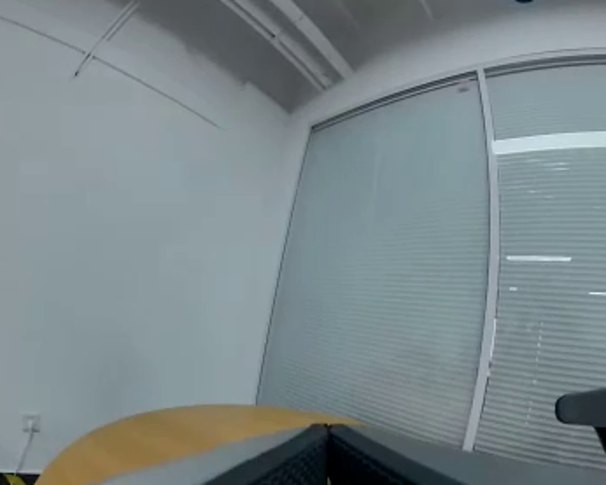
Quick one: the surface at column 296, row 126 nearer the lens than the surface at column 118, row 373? no
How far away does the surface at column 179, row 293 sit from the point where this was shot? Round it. around 1.3 m
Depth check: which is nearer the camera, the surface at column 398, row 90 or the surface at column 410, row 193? the surface at column 410, row 193
